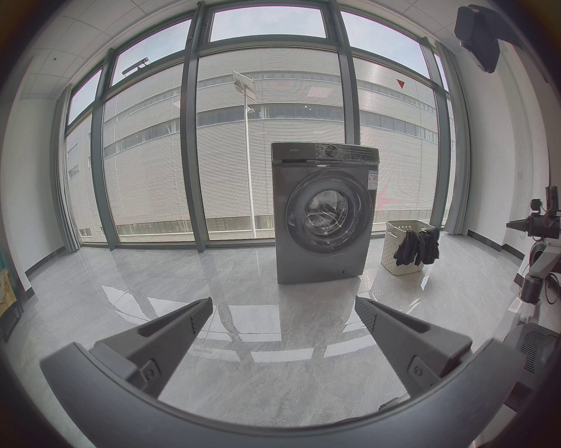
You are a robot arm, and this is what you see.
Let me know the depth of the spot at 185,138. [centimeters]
approx. 105.4cm
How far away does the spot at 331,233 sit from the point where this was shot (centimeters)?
approx. 85.3cm
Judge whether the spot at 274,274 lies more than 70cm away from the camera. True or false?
true
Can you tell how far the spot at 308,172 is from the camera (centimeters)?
approx. 71.2cm
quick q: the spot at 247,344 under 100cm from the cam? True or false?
true
